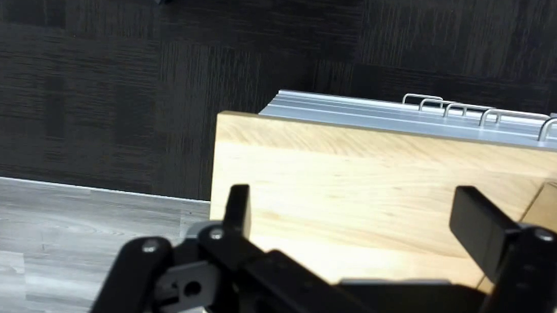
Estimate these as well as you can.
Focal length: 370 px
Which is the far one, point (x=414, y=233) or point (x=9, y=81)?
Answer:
point (x=9, y=81)
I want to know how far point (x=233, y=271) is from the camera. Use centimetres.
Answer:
9.5
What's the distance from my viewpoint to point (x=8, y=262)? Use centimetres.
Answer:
135.3
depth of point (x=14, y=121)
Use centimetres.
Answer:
124.6
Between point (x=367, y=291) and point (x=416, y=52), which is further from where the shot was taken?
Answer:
point (x=416, y=52)
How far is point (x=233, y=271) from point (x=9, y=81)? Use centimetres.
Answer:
144.2
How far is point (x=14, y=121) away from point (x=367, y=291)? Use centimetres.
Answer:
146.8
